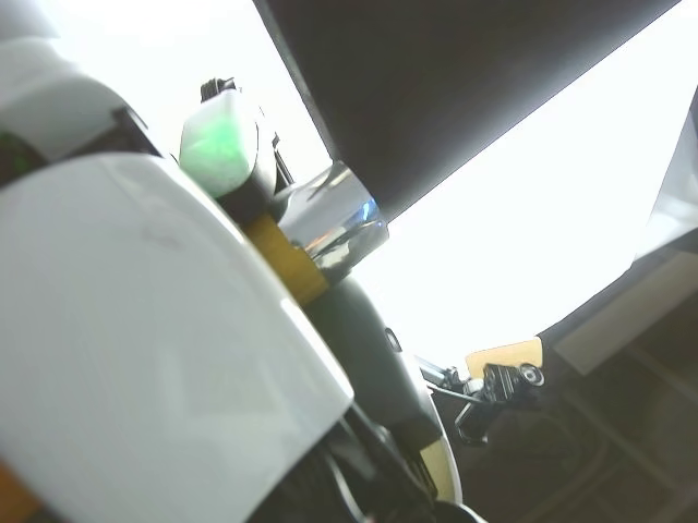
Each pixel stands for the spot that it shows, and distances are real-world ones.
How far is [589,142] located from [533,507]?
194.4 cm

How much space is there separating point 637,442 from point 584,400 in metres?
0.289

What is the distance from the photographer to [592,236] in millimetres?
520

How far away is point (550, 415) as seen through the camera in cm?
182.8

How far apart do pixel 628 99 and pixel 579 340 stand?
5.193 ft

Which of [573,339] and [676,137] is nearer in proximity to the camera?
[676,137]

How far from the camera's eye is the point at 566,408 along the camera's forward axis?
1813 millimetres

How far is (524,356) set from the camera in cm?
30.6

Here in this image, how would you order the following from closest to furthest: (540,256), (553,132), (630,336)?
(553,132)
(540,256)
(630,336)

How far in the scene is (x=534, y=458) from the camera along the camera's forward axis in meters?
1.815

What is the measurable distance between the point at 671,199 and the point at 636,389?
5.315 feet

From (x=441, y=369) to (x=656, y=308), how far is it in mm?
1793

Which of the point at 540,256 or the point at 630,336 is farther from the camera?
the point at 630,336

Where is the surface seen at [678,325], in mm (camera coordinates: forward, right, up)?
(1718, 1547, -157)

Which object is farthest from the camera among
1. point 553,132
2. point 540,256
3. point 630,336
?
point 630,336

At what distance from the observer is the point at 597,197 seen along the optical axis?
1.525 feet

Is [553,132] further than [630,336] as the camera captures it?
No

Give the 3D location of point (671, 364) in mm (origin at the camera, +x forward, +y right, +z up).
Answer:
(1705, 1498, -347)

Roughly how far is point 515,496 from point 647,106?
76.34 inches

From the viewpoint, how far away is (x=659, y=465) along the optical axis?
1632mm

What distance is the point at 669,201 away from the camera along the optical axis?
0.530 m

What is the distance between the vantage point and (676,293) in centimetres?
166.0

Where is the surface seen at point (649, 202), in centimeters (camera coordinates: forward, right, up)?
(51.7, 42.1, 13.5)
